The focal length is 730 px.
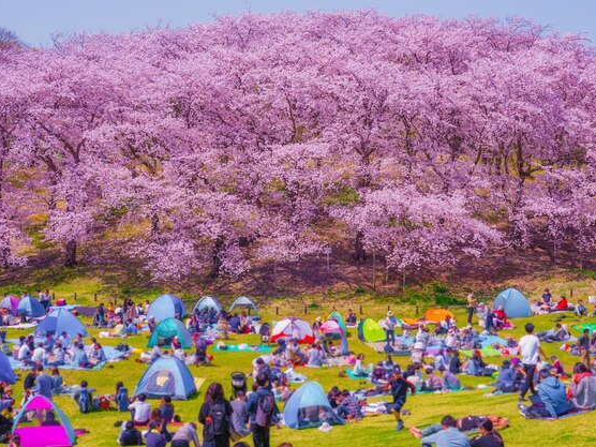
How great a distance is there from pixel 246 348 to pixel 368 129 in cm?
1813

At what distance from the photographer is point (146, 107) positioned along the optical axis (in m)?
49.0

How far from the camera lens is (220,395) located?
13710 mm

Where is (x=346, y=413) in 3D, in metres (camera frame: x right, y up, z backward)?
(1.40, -5.43, -20.73)

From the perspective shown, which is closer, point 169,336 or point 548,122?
point 169,336

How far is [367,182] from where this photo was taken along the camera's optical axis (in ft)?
145

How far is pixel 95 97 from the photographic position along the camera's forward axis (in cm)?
4827

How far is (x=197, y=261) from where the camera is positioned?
43686 mm

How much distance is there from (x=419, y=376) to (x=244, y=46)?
179 feet

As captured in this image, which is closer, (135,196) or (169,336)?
(169,336)

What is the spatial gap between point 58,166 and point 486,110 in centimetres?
2853

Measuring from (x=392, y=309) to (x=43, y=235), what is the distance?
27.9 metres

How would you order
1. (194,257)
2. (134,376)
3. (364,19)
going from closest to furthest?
(134,376), (194,257), (364,19)

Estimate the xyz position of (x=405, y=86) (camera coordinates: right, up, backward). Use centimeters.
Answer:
(672, 856, -4510)

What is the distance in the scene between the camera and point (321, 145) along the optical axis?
42.9m

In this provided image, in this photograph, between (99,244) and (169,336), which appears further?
(99,244)

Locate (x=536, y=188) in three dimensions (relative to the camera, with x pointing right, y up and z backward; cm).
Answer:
(1518, 225, -4587)

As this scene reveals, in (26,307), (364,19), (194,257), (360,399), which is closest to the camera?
(360,399)

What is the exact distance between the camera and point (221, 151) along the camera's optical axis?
45131 millimetres

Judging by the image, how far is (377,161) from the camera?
145ft

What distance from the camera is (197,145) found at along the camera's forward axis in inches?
1820

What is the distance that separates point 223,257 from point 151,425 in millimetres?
26264

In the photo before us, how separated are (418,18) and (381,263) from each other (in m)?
39.5
